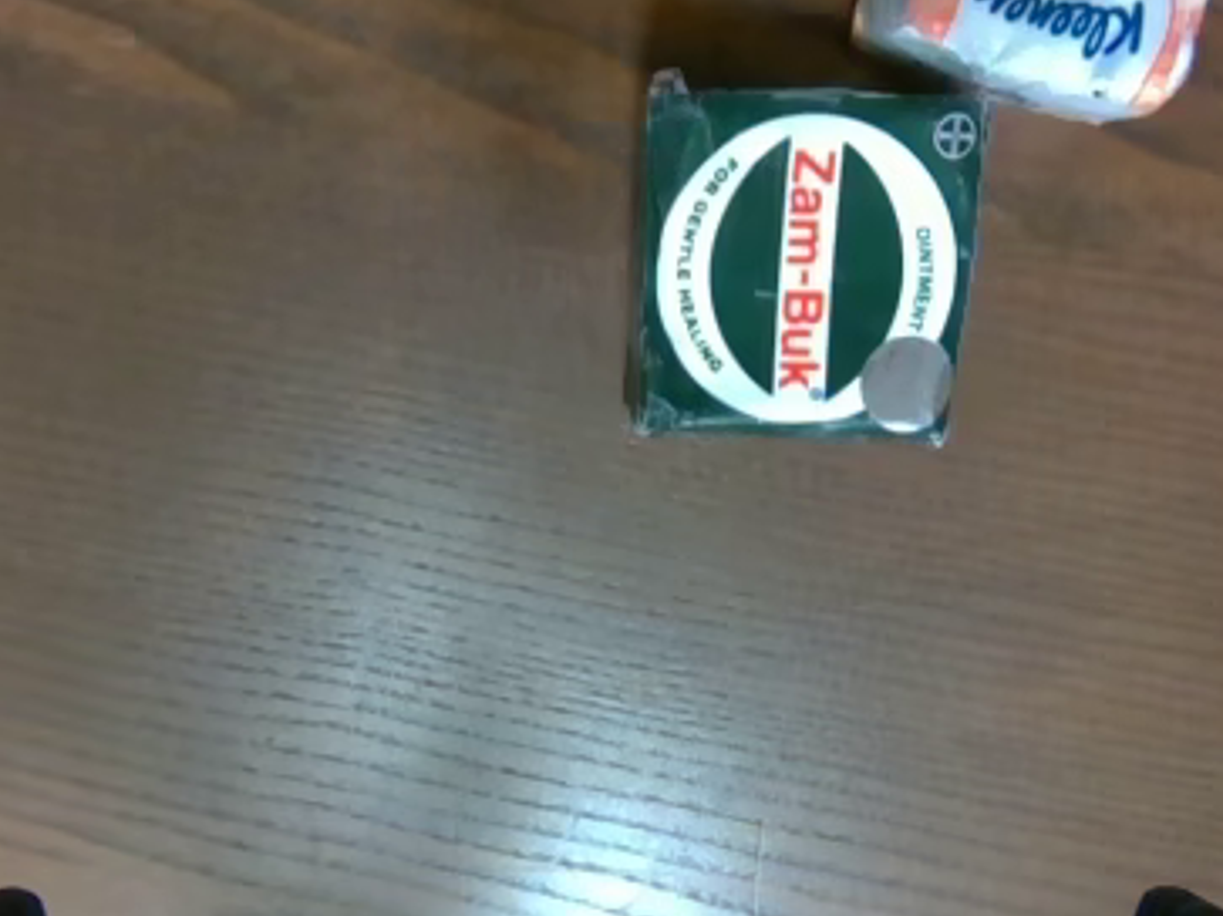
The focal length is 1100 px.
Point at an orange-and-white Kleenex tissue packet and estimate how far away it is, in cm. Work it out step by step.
Pixel: (1022, 28)
Edges: (857, 42), (1197, 42)
Size in the image = 1197 - 857 = 340 px
Actual size ~ 5.6 cm
Depth = focal length * actual size / size in the image = 1100 * 5.6 / 340 = 18.1 cm
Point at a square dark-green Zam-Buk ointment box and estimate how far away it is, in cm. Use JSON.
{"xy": [800, 264], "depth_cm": 20.1}
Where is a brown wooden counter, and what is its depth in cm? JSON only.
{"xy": [163, 567], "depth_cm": 24.7}
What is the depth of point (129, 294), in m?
0.230
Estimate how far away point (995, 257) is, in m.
0.222
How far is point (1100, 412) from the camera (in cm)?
23.0
